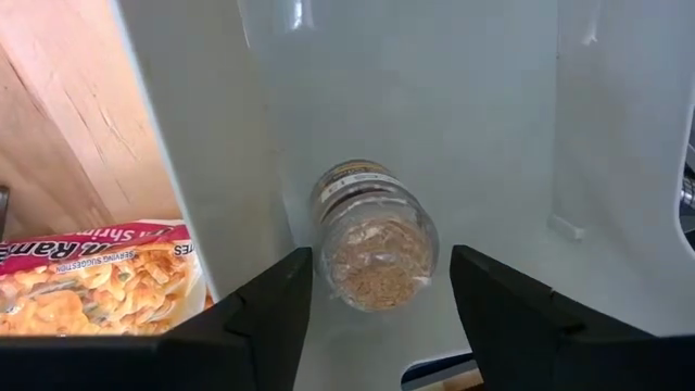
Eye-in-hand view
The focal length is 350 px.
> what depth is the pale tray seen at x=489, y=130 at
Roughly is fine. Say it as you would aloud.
Fifteen centimetres.
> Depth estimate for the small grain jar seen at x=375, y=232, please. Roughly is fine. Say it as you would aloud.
Nine centimetres.
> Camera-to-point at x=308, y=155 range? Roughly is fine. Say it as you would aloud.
Fifteen centimetres.
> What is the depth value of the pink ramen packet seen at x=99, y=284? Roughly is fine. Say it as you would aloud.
Eleven centimetres.
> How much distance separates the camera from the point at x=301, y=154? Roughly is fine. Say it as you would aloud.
Fifteen centimetres.
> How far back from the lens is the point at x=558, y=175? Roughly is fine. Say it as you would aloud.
Sixteen centimetres.
